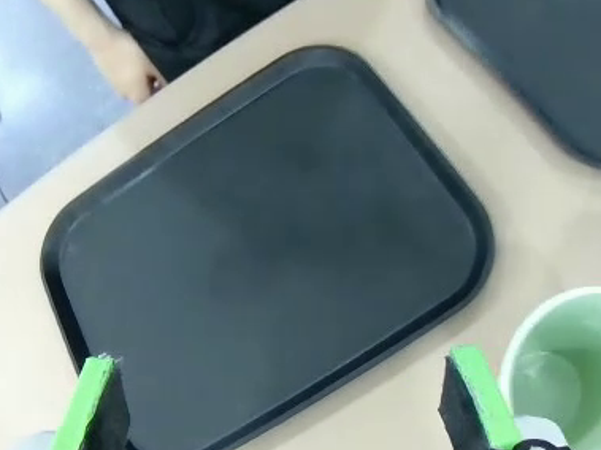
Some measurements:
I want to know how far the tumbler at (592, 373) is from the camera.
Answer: 334 millimetres
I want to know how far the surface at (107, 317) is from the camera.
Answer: 469 millimetres
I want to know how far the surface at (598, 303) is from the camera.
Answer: 249 millimetres
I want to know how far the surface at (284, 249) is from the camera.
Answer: 450 millimetres
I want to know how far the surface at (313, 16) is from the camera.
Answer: 519 millimetres
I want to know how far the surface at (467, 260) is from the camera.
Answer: 413 millimetres
